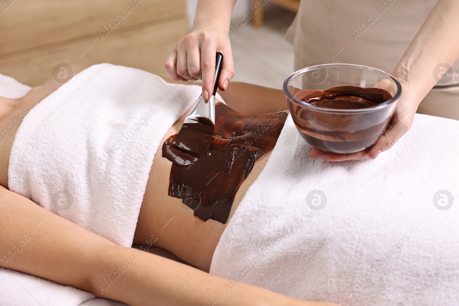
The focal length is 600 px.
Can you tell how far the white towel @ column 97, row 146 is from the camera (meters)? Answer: 0.963
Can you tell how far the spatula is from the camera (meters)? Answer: 0.994
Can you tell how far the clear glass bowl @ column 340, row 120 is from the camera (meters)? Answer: 0.800
